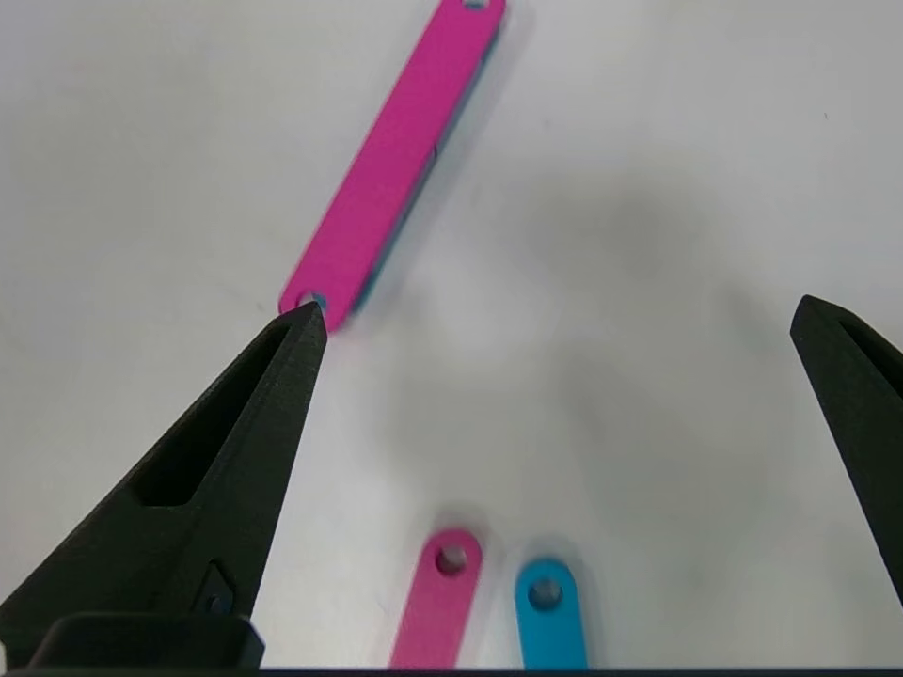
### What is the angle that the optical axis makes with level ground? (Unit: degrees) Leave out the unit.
79

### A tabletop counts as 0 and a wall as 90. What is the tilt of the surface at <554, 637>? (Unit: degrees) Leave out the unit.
2

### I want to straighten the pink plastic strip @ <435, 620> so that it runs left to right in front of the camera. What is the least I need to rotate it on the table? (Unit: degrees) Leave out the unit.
74

